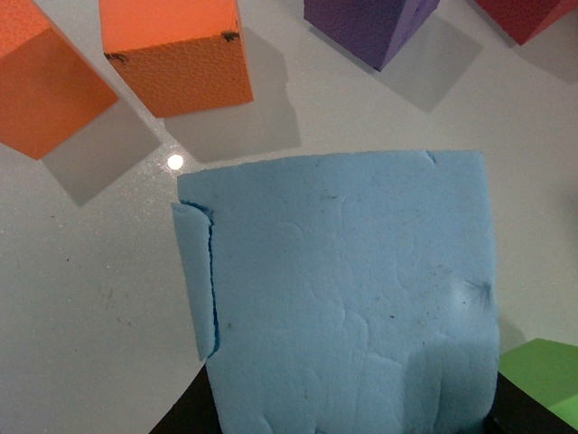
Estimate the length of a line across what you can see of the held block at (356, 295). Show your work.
Physical span ≈ 5.5 cm
Edges: (189, 305), (494, 288)
Span in pixels = √((494 - 189)² + (305 - 288)²) = 305 px
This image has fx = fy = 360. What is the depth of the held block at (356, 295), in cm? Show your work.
Distance from the camera = focal length × physical span / span in pixels = 360 × 5.5 / 305 = 6.5 cm
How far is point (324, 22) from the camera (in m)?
0.219
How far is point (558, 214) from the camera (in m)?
0.206
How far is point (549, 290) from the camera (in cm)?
19.8
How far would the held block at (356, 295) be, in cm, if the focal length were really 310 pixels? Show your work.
Distance from the camera = focal length × physical span / span in pixels = 310 × 5.5 / 305 = 5.6 cm
